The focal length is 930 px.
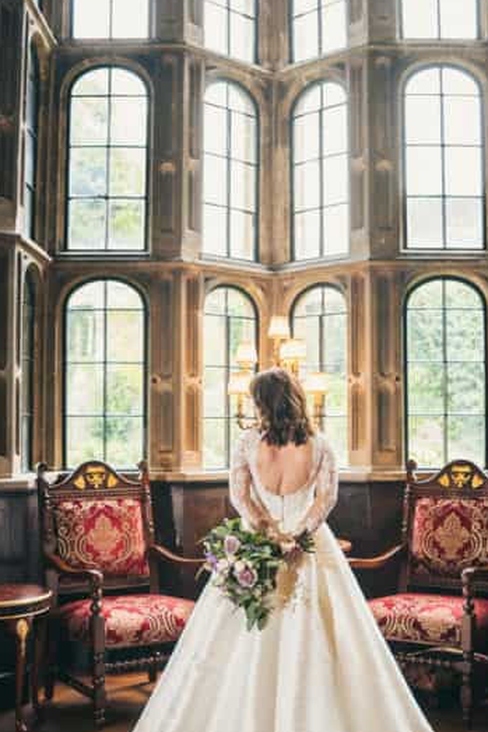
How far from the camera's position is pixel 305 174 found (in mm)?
6642

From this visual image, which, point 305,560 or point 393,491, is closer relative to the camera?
point 305,560

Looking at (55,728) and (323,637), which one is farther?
(55,728)

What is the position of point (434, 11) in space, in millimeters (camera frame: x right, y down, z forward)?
(1328, -2470, 6358)

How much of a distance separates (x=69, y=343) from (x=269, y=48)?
2639 millimetres

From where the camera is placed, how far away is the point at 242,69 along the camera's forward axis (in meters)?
6.61

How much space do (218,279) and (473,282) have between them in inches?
67.7

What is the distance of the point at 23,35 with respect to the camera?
556cm

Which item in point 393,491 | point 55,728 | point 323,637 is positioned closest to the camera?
point 323,637

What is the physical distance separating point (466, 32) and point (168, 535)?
3.96 metres

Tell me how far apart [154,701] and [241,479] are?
0.90 meters

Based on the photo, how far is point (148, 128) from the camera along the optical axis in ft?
20.8

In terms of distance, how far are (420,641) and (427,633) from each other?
53mm

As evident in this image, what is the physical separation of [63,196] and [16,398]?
155 centimetres

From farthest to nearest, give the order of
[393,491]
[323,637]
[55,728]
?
1. [393,491]
2. [55,728]
3. [323,637]

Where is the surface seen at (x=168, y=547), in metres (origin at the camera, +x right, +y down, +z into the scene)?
(-0.47, 1.14, 5.89)

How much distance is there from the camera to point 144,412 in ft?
20.2

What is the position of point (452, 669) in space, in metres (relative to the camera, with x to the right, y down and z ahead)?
(1.00, 1.44, 4.39)

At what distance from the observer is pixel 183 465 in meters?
6.02

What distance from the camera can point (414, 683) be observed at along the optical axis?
488cm

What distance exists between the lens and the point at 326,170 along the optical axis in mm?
6521

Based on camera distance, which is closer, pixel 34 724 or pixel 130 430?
pixel 34 724

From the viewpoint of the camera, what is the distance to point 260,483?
375 centimetres
